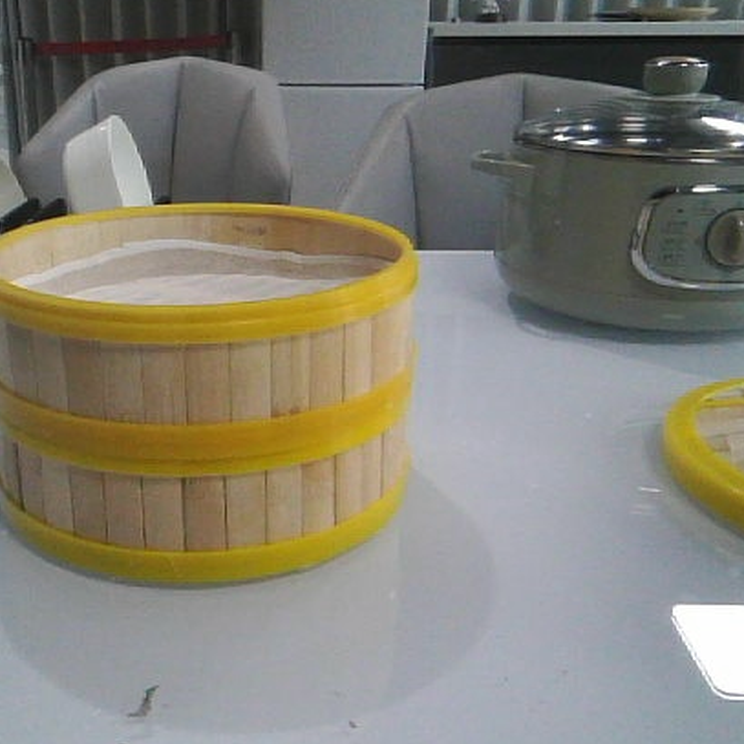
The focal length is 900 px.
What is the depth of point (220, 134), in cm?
152.9
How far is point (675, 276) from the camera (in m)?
0.640
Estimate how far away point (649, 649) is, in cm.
36.3
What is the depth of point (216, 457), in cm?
37.9
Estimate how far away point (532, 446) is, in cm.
53.3
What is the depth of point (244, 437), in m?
0.377
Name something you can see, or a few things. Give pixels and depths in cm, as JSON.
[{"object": "glass pot lid", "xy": [675, 112], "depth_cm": 69.8}, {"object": "green electric cooking pot", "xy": [642, 242], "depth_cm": 64.2}]
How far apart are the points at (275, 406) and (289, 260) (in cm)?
19.4
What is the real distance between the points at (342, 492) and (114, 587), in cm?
11.2
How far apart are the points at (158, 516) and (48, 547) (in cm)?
6.4
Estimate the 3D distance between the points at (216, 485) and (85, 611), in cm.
8.0
